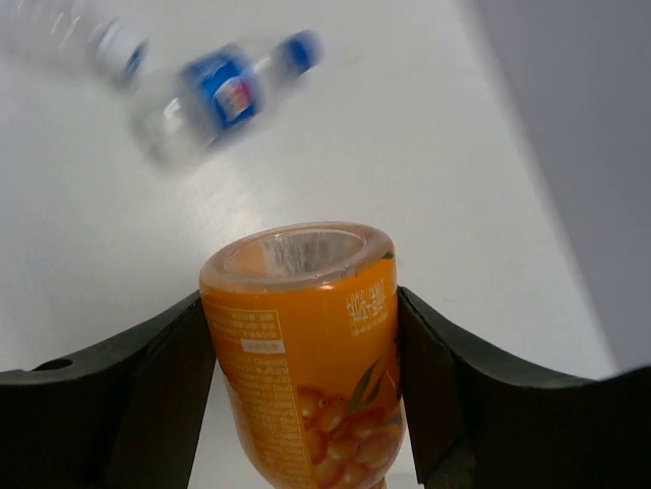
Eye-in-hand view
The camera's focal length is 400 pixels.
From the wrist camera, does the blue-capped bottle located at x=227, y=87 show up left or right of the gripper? left
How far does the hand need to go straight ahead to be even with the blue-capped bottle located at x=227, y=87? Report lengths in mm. 211
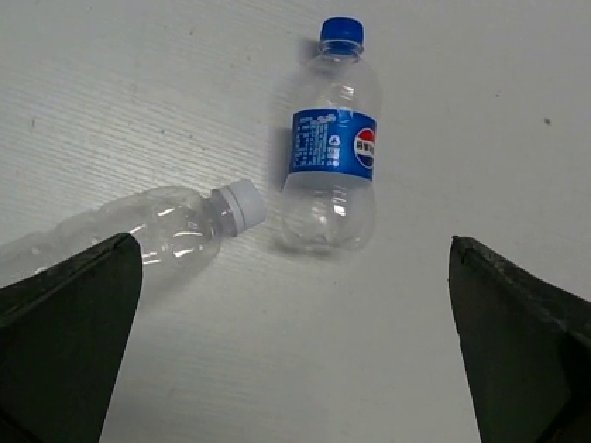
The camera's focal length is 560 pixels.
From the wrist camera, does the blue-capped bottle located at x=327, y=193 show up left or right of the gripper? right
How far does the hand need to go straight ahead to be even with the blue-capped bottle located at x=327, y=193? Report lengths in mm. 142
